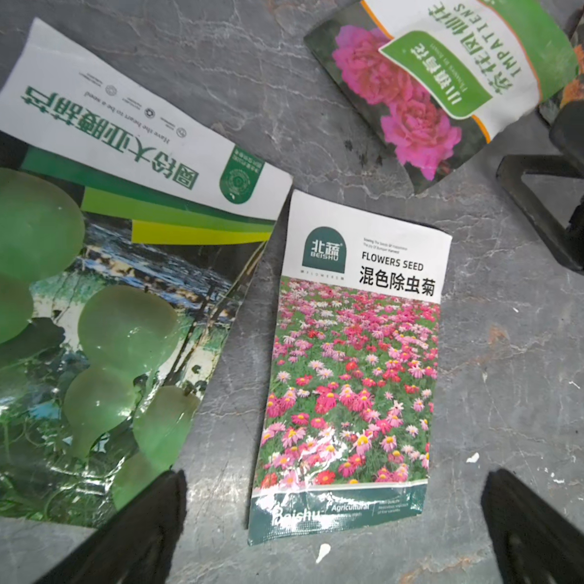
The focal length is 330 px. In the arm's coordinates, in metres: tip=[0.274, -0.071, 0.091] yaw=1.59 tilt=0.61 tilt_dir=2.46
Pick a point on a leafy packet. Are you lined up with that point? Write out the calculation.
Leafy packet: pixel (441, 69)
Spot straight below the gripper: (269, 397)
Error right in the image: about 0.093 m
Error up in the image: about 0.168 m
Image right, in the arm's axes = (cos(yaw), sin(yaw)) = (cos(1.59), sin(1.59)) = (-0.019, 1.000)
Image up, in the arm's axes = (-sin(yaw), cos(yaw)) = (-1.000, -0.019)
Move = error right * image right + error up * image up = 0.093 * (-0.019, 1.000) + 0.168 * (-1.000, -0.019) = (-0.170, 0.090) m
Target = tip + move = (0.274, -0.071) + (-0.170, 0.090) = (0.104, 0.019) m
Distance to move = sqrt((-0.170)^2 + 0.090^2) = 0.192 m
Lined up (within 0.02 m)? 0.192 >= 0.02, so no
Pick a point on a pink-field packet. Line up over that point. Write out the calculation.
Pink-field packet: pixel (343, 451)
Spot straight below the gripper: (269, 397)
Error right in the image: about 0.043 m
Error up in the image: about -0.035 m
Image right, in the arm's axes = (cos(yaw), sin(yaw)) = (cos(1.59), sin(1.59)) = (-0.019, 1.000)
Image up, in the arm's axes = (-sin(yaw), cos(yaw)) = (-1.000, -0.019)
Move = error right * image right + error up * image up = 0.043 * (-0.019, 1.000) + (-0.035) * (-1.000, -0.019) = (0.034, 0.044) m
Target = tip + move = (0.274, -0.071) + (0.034, 0.044) = (0.308, -0.027) m
Distance to move = sqrt(0.034^2 + 0.044^2) = 0.056 m
Already lined up (within 0.02 m)? 0.056 >= 0.02, so no
